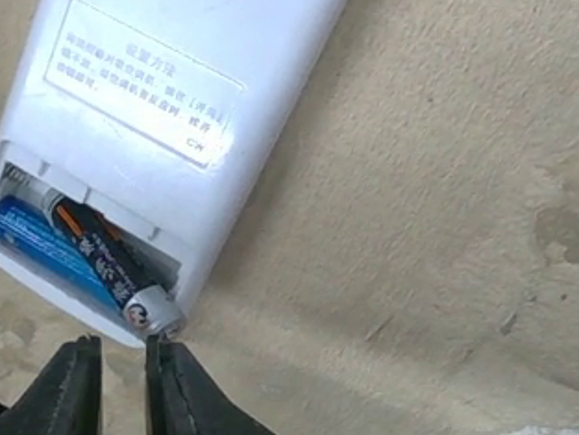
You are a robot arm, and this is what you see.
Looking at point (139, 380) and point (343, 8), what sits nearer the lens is point (343, 8).
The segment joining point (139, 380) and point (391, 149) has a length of 84 millimetres.
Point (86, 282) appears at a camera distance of 175 millimetres.
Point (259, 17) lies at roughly 142 millimetres from the camera.
